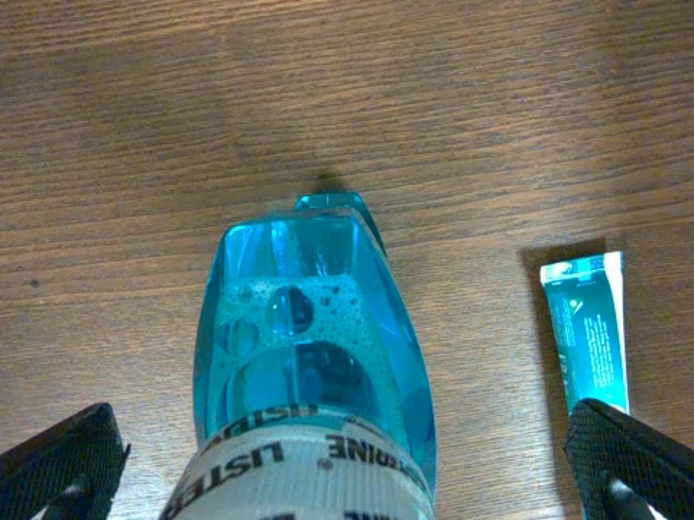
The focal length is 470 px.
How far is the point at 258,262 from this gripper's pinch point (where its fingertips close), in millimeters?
42

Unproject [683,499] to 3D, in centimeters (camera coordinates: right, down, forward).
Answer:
(4.7, 3.3, 6.4)

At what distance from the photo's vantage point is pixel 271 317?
0.103m

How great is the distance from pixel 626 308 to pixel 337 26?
0.556 feet

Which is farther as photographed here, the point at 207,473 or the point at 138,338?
the point at 138,338

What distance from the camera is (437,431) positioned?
213 millimetres

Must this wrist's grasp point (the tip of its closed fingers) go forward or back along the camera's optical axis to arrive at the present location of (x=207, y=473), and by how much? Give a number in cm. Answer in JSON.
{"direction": "back", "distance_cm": 2.4}

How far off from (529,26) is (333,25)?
0.077 meters

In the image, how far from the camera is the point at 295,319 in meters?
0.103

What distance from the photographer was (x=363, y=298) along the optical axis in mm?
108

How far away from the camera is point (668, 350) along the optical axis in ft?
0.670

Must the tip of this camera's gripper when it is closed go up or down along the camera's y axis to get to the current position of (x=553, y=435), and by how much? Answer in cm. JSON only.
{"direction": "down", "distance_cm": 4.6}

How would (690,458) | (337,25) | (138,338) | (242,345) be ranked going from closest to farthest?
1. (690,458)
2. (242,345)
3. (337,25)
4. (138,338)

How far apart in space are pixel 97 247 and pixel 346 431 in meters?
0.166

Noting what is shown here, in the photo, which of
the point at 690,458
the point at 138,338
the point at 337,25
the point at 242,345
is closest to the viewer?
the point at 690,458

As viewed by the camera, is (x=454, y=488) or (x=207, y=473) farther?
(x=454, y=488)

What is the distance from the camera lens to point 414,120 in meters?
0.190

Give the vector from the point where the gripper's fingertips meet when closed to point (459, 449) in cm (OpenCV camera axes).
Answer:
(5.2, 5.3, 11.9)

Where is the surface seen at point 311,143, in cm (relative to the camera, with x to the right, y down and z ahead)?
(-1.5, -4.8, 19.3)

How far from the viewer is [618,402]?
0.192 metres

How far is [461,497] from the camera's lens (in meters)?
0.219

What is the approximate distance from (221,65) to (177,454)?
174mm

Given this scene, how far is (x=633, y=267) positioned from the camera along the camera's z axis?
0.651 ft

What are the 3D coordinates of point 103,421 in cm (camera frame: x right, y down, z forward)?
(-4.6, 3.1, 8.9)

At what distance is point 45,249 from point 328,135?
0.132m

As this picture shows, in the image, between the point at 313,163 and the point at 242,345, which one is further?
the point at 313,163
